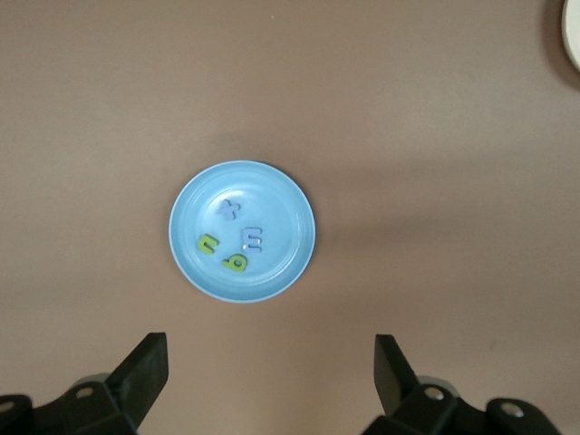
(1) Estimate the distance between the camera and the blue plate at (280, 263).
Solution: Roughly 0.514 m.
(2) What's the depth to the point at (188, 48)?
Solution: Roughly 0.460 m.
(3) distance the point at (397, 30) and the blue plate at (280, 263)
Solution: Roughly 0.361 m.
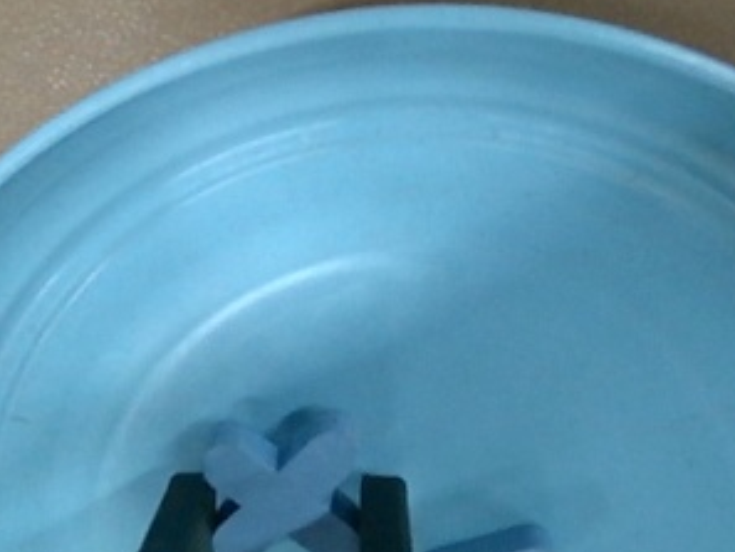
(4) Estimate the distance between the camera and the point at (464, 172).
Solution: Roughly 0.152 m.
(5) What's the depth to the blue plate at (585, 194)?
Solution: Roughly 0.152 m.
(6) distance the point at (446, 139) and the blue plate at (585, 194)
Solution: Roughly 0.024 m.
